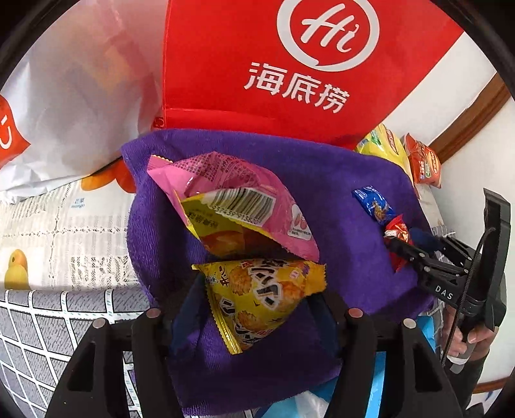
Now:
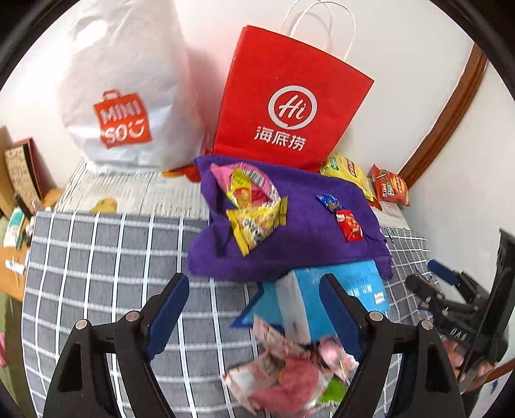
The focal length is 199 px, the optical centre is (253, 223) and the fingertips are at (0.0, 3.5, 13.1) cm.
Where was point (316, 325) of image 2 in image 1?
out of view
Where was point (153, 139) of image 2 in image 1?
[30, 142]
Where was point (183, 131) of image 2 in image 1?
[80, 104]
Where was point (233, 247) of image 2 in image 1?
[213, 345]
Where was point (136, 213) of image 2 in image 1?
[47, 282]
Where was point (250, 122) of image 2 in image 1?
[236, 55]
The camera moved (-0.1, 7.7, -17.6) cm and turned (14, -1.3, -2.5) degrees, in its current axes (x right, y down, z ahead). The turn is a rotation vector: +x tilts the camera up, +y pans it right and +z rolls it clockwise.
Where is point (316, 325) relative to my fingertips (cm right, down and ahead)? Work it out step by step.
Same point in image 1: out of view, so can't triangulate
Depth by eye ≈ 18.4 cm
Right of the camera ≈ 6.7 cm
Down from the camera ≈ 10.9 cm
Offset = (right, down, depth) − fingertips = (6.7, 10.9, 18.4) − (0.0, 3.5, 13.1) = (6.7, 7.4, 5.3) cm
Between the fingers? no
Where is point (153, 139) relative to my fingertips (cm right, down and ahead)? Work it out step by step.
Same point in image 1: (30, 142)
Lens distortion: too large to triangulate
Depth by eye ≈ 25.0 cm
Right of the camera ≈ -15.0 cm
Down from the camera ≈ -12.6 cm
Offset = (right, down, depth) − fingertips = (-15.0, -12.6, 25.0) − (0.0, 3.5, 13.1) = (-15.0, -16.1, 11.9) cm
Between the fingers? no
